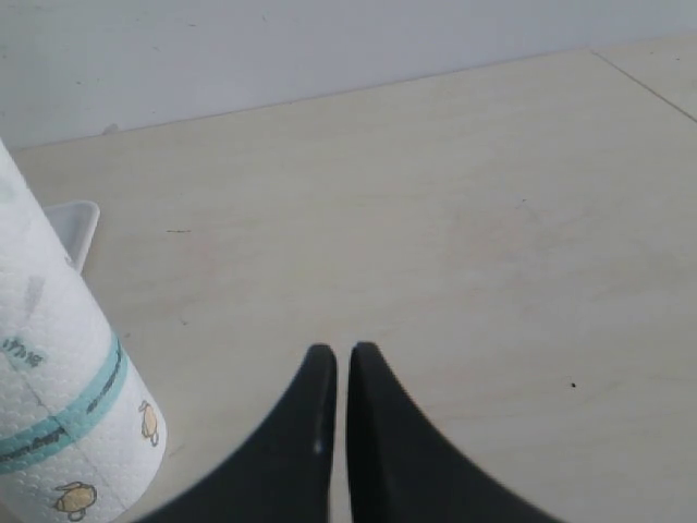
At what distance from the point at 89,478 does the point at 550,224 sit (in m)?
0.334

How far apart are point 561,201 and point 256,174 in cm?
28.1

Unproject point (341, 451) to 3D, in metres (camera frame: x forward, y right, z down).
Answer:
(0.113, -0.001, 0.045)

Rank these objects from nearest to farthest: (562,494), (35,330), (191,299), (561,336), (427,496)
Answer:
(427,496), (35,330), (562,494), (561,336), (191,299)

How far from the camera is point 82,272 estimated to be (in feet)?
1.439

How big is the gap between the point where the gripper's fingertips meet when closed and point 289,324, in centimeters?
24.4

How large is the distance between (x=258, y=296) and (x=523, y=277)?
18.5 centimetres

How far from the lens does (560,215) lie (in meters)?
0.411

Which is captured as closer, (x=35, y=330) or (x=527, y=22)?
(x=35, y=330)

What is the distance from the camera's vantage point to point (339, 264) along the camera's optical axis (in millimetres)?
403

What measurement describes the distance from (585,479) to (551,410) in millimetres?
38

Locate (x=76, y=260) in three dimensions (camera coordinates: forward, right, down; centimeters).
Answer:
(44.1, -22.0, 1.8)

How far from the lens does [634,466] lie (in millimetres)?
254

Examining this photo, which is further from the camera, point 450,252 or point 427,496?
point 450,252

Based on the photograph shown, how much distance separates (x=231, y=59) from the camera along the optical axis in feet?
2.034

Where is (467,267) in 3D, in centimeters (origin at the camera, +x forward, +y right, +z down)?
(37.9, 8.5, 2.1)

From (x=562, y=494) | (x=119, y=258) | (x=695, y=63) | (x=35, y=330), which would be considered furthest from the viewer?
(x=695, y=63)

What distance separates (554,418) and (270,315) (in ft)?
0.616

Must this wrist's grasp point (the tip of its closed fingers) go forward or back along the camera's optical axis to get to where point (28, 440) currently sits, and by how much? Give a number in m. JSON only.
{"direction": "forward", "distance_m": 0.106}

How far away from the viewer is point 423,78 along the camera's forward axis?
664mm

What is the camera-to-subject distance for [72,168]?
0.598 metres

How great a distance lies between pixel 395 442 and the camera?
3.07 inches

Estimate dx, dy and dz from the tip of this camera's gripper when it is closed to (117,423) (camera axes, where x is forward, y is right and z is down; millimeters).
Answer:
(138, -109, 56)

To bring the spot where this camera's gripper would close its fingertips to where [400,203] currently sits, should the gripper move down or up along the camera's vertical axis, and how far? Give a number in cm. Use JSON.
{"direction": "up", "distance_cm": 6.2}

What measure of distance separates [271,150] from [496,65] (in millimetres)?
305

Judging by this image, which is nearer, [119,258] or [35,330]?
[35,330]

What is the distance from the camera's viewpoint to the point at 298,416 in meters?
0.085
